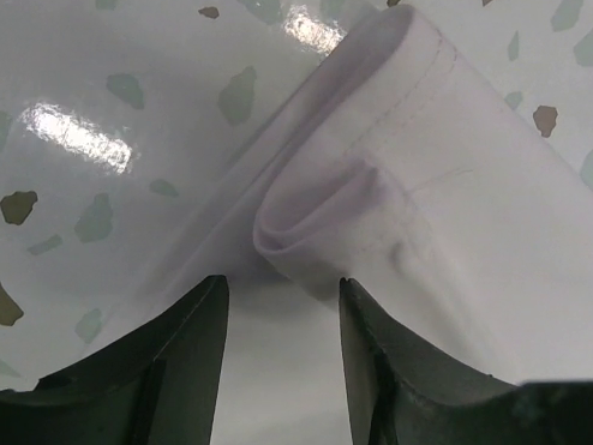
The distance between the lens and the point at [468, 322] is 0.166 m.
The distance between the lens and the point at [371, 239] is 0.144 m.
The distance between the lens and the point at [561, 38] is 0.140 m.
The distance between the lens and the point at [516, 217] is 0.153 m.
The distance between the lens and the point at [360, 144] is 0.138 m.
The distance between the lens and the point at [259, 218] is 0.142 m.
